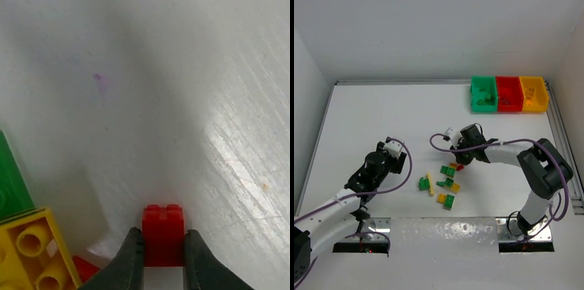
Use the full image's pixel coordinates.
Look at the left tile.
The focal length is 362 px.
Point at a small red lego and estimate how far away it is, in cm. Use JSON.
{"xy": [163, 224], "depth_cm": 13.7}
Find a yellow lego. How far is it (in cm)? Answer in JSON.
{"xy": [23, 253], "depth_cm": 11.9}
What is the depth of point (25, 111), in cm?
14.0
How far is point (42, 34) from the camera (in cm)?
13.4
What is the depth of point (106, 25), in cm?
13.4
